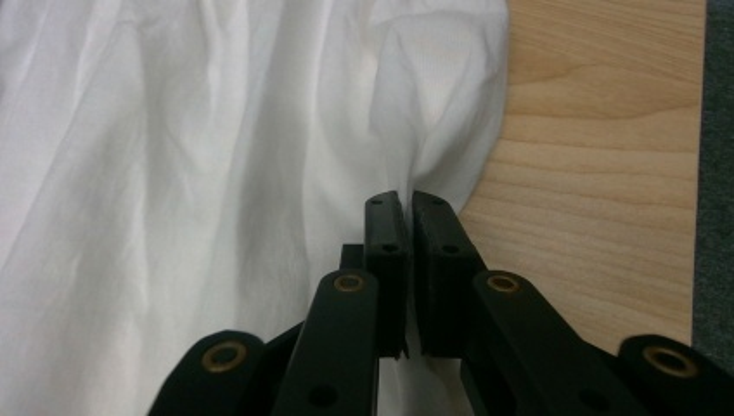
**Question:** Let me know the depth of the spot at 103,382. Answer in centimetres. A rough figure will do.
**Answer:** 12 cm.

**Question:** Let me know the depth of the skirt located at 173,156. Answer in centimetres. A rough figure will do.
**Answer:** 16 cm.

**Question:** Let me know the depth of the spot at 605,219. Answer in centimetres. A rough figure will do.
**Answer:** 13 cm.

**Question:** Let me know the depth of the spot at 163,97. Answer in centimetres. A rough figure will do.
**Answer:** 17 cm.

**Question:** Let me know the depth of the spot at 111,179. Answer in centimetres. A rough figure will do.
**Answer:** 16 cm.

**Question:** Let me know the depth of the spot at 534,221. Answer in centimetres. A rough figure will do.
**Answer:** 13 cm.

